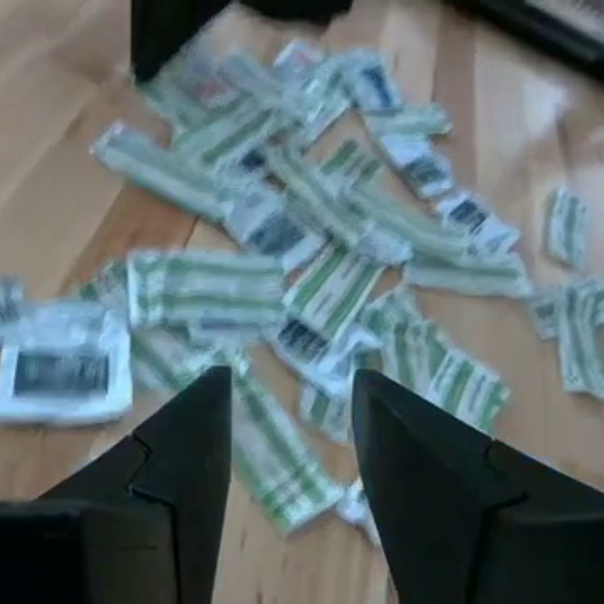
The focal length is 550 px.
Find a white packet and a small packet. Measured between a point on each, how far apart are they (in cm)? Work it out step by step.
White packet: at (62, 386), depth ≈ 22.1 cm
Small packet: at (465, 212), depth ≈ 38.4 cm
Offset across the image ≈ 25.1 cm
Depth offset = 38.4 − 22.1 = 16.3 cm
Distance = √(offset across the image² + depth offset²) = √(25.1² + 16.3²) = 29.9 cm
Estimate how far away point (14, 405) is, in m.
0.210
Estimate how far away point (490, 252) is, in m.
0.368
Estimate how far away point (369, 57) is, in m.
0.449
